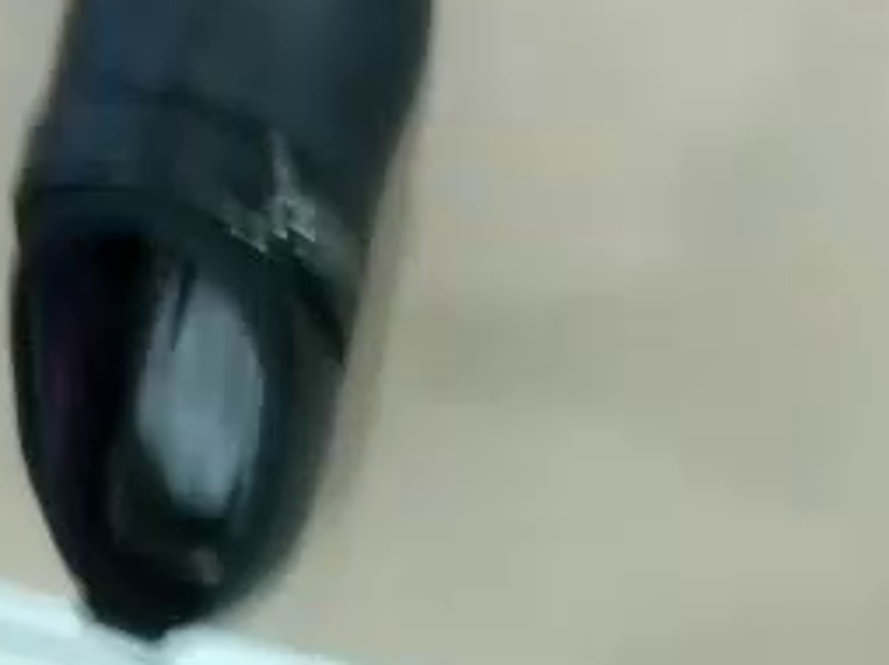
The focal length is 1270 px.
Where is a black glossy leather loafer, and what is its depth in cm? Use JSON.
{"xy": [246, 33], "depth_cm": 28.6}
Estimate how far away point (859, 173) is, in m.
0.323
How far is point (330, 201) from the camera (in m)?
0.298
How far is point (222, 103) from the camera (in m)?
0.284
